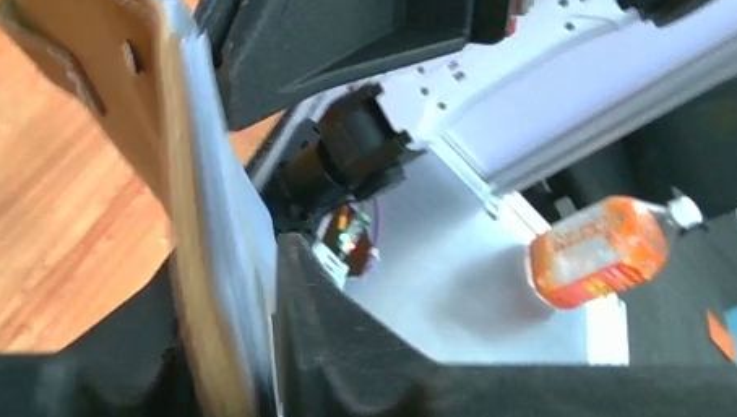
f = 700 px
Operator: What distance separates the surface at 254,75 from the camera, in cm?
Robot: Around 12.1 cm
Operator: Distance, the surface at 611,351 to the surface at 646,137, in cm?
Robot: Around 200.7 cm
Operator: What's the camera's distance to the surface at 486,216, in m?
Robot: Around 0.957 m
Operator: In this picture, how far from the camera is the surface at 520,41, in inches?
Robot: Around 21.2 in
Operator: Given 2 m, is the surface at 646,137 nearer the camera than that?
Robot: No
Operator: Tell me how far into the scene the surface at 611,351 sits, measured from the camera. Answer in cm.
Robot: Around 103.0 cm
